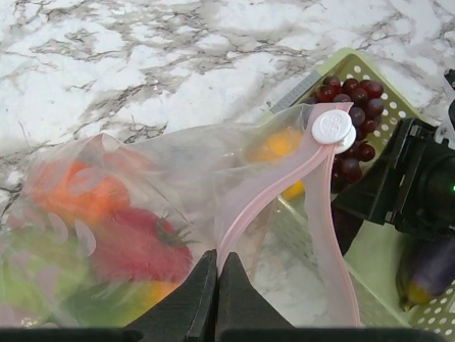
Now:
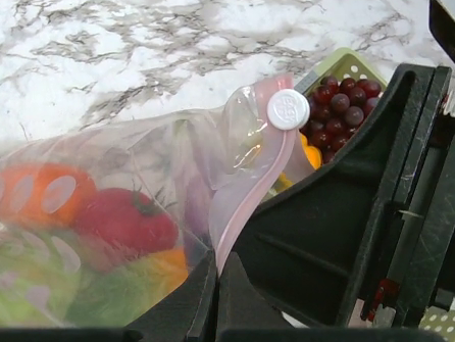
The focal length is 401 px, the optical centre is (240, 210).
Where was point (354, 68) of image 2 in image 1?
[357, 69]
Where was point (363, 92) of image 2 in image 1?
[365, 93]
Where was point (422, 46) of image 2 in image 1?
[423, 45]
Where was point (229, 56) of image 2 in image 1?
[229, 55]
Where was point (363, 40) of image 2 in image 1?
[364, 39]
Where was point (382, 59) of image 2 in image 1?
[383, 59]
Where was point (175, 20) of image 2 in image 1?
[175, 19]
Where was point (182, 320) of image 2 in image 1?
on the gripper
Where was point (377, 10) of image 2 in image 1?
[378, 9]
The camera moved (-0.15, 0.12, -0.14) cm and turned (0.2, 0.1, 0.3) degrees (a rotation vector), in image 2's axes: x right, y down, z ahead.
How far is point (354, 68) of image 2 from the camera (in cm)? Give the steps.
In image 1: (357, 69)
Lens distortion: small
Without the rotation = (357, 69) rotated by (-0.2, -0.1, -0.3) degrees = (355, 70)
Parallax in y = 70 - 68 = 2 px, too small to triangulate
Estimated depth ~ 46.8 cm
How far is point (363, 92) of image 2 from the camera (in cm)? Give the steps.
In image 1: (365, 93)
Lens distortion: small
Without the rotation = (365, 93) rotated by (-0.2, -0.1, -0.3) degrees = (363, 94)
Parallax in y = 94 - 92 = 2 px, too small to triangulate
Estimated depth ~ 43.9 cm
